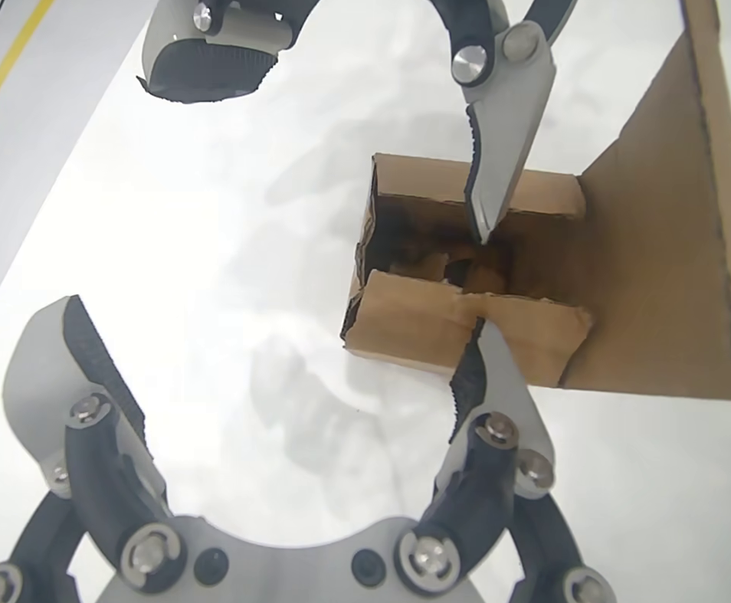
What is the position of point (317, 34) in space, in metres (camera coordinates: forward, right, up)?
(0.272, -0.035, 0.202)

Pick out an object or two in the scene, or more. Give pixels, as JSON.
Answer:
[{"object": "carton", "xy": [408, 329]}]

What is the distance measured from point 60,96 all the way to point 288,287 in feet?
4.930

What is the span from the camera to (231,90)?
16.0 centimetres

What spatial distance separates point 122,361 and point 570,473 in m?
0.285

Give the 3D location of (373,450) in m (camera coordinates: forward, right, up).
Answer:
(0.217, 0.005, -0.087)

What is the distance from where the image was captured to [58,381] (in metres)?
0.068

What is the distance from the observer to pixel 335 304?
233mm

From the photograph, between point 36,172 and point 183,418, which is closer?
point 183,418

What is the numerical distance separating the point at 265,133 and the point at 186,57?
132 mm

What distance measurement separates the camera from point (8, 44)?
1179 mm

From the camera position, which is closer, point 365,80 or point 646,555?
point 646,555

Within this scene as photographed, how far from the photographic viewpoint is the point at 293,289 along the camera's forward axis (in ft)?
0.777

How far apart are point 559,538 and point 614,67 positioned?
287mm

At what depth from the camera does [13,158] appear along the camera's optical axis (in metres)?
1.069

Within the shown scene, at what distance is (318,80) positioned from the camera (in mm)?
264

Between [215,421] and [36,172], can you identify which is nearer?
[215,421]

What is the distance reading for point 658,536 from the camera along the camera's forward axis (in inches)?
8.00
